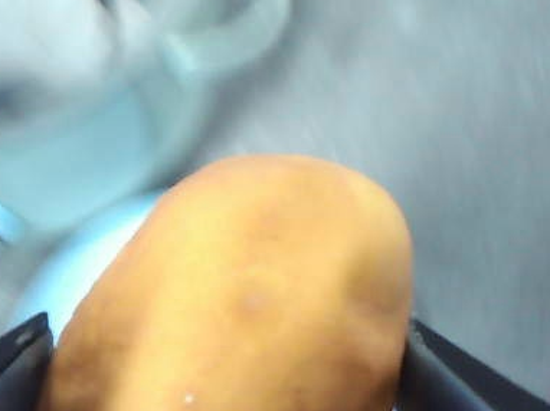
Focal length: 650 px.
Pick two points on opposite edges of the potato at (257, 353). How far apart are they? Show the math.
Actual size ≈ 5.9 cm
Opposite edges: (55, 353), (400, 353)
Size in pixels = 400 - 55 = 345 px
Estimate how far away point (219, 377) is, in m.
0.092
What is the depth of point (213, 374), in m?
0.092
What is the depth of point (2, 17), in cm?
39.3
